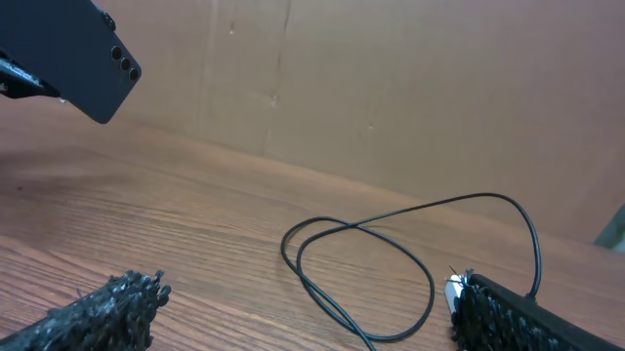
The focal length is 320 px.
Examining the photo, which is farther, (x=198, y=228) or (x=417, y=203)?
(x=417, y=203)

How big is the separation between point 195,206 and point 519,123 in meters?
0.559

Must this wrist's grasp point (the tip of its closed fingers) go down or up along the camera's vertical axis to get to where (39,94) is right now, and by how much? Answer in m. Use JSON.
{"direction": "up", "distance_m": 0.106}

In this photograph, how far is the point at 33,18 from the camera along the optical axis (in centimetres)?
22.9

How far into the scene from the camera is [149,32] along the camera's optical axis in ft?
1.982

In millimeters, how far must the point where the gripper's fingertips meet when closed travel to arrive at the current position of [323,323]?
245

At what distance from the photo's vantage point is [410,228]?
0.513 metres

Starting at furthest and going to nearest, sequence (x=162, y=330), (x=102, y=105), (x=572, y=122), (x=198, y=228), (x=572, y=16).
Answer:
(x=572, y=122) → (x=572, y=16) → (x=198, y=228) → (x=102, y=105) → (x=162, y=330)

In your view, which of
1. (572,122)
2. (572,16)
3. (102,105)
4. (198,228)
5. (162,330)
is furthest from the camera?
(572,122)

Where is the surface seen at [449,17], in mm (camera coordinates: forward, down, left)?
(518, -259, -231)

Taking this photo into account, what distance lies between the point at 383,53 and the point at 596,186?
1.509 ft

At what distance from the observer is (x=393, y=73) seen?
56.1 centimetres

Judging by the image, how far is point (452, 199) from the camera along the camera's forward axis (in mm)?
617

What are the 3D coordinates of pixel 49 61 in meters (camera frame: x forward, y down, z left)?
(0.250, -0.090, 0.207)

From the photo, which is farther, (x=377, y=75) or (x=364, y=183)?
(x=364, y=183)

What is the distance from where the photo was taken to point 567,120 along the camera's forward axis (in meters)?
0.543

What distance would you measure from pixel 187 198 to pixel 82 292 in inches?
7.42

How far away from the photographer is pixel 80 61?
274mm

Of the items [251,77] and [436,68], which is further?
[251,77]

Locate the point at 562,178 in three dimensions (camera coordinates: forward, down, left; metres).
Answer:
(0.578, 0.009, -0.466)

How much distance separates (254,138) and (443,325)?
462 millimetres

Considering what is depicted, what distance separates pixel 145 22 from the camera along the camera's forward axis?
599 millimetres

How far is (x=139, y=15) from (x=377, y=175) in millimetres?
551

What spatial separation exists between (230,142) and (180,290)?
1.275 ft

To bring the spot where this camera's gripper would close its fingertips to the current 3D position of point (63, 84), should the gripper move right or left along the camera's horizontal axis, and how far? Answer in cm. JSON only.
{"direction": "left", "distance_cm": 21.0}

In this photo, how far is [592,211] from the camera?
58.9 cm

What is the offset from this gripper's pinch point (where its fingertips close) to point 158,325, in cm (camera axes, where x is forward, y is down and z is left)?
(18.0, 9.7, 13.2)
